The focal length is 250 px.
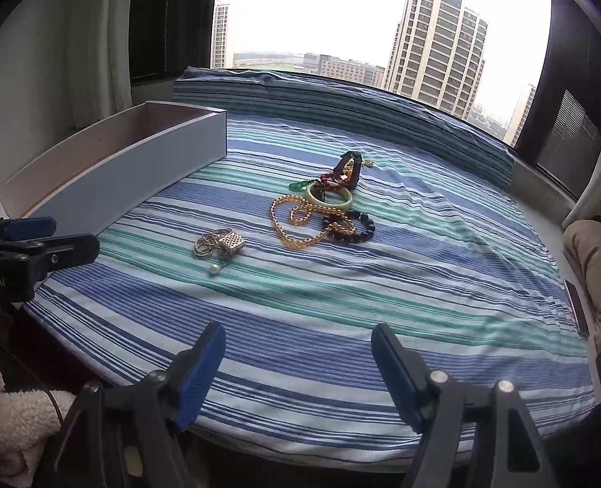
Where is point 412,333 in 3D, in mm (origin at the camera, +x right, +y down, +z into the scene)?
(127, 100, 249)

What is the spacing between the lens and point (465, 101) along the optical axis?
67.0 cm

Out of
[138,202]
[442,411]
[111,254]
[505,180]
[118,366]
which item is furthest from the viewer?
[505,180]

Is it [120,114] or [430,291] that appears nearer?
[430,291]

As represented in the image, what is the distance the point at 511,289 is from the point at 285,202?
0.422 meters

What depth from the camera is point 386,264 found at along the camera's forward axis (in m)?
0.315

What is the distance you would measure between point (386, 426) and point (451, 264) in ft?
0.863

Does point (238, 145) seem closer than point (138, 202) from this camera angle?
No

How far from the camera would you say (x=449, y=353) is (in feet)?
0.765

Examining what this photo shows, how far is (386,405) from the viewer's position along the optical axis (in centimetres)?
18.9

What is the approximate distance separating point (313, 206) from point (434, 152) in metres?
0.548

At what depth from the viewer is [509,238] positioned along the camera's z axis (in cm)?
42.5

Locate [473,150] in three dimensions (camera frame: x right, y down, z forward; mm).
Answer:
(555, -310, 625)

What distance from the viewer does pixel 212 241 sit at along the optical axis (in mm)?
307

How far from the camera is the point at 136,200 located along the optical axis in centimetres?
33.7

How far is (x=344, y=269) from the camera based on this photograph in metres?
0.303

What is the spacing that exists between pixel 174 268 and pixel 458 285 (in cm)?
38.5

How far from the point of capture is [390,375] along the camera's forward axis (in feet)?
0.286

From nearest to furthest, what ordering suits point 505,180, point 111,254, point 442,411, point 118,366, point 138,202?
1. point 442,411
2. point 118,366
3. point 111,254
4. point 138,202
5. point 505,180

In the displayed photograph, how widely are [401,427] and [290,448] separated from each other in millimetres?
104

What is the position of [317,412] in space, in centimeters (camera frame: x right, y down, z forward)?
(1.6, 14.7, 18.2)

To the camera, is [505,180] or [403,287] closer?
[403,287]

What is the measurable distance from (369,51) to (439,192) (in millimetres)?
582
